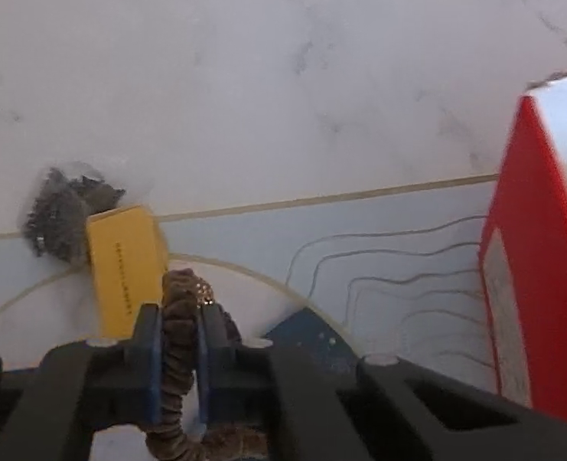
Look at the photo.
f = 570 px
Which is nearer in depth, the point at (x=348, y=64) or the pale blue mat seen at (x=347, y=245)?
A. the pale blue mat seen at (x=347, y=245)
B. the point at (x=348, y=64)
A
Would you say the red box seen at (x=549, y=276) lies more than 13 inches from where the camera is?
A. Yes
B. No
B
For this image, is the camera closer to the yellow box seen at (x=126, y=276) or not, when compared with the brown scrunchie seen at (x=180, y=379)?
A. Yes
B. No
B
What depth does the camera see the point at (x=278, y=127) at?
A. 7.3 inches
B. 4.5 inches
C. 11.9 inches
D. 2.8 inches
C
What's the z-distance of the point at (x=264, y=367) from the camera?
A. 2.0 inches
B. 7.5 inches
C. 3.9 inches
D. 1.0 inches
C
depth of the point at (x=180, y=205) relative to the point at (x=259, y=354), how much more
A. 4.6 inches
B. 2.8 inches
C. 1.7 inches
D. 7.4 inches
D
